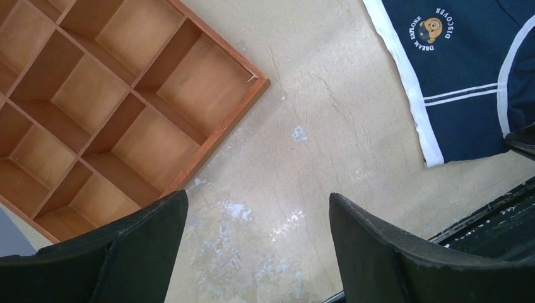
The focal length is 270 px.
The approach-axis offset between the TCP and the underwear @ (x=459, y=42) is 18.0cm.
In the left-right direction, the underwear is displaced from the claw by 19.5cm to the right.
